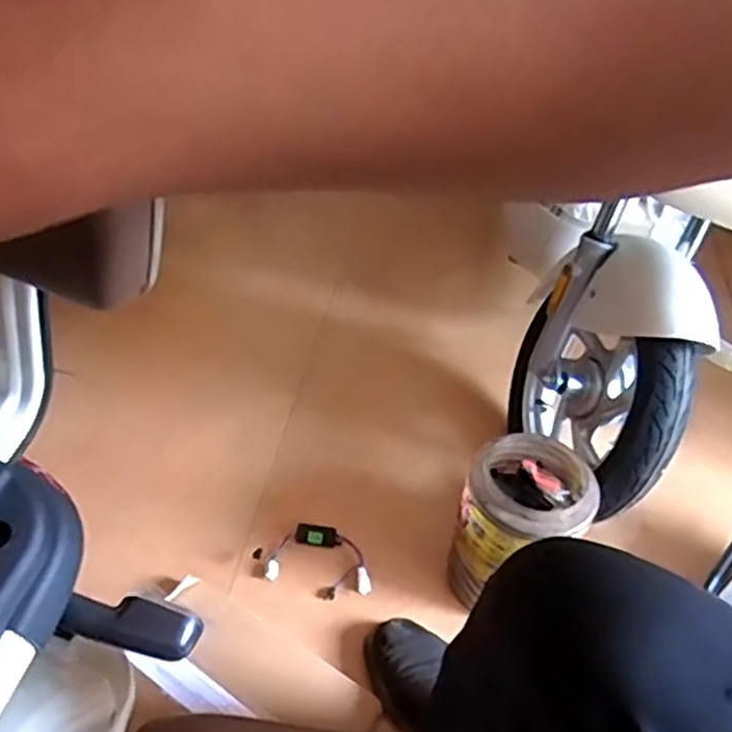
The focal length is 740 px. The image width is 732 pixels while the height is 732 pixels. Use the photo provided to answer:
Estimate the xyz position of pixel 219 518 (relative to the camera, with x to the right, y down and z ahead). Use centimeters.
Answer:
(-21.4, 22.3, 108.4)

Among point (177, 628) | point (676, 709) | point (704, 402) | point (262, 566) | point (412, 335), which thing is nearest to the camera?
point (676, 709)

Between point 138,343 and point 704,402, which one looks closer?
point 138,343

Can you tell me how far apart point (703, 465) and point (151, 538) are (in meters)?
0.87

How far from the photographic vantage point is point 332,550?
41.11 inches

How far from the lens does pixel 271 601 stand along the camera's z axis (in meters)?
0.98

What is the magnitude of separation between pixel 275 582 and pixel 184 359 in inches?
14.44

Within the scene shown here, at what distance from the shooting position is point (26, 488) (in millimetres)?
376

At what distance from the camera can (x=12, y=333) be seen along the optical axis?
1.207ft

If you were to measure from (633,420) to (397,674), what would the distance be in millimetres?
414

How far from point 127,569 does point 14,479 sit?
2.356 feet

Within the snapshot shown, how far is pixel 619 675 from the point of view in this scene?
1.297 ft

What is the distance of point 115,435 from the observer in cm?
111.5

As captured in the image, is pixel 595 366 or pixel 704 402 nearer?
pixel 595 366

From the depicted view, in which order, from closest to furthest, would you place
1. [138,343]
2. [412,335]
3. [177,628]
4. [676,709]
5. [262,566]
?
1. [676,709]
2. [177,628]
3. [262,566]
4. [138,343]
5. [412,335]

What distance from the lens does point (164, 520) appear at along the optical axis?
1097 mm

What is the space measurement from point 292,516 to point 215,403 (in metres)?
0.21

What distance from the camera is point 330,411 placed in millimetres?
1184

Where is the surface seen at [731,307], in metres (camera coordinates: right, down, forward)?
(0.688, -0.111, 1.404)

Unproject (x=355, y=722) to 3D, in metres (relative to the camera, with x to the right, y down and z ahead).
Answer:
(-0.013, 0.422, 0.878)

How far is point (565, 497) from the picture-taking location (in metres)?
0.89

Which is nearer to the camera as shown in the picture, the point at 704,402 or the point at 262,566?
the point at 262,566

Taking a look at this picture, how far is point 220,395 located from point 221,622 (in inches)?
13.99
